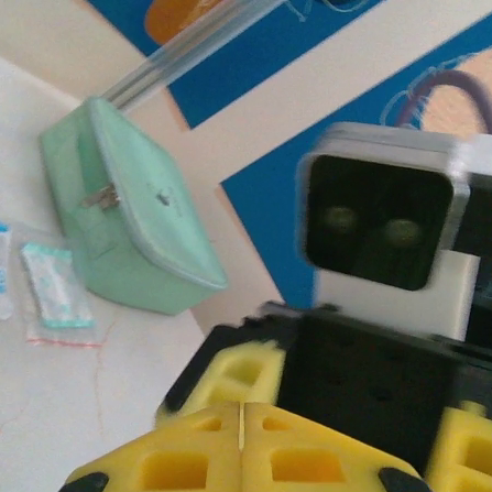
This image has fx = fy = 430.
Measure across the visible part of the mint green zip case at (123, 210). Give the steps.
Physical span ≈ 28.2 cm
Endpoints: (78, 108), (169, 313)
Span in the image = √((169 − 78)² + (313 − 108)²) = 224 px
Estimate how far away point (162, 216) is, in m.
0.544
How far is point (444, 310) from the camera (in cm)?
14.6
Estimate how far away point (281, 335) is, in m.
0.146
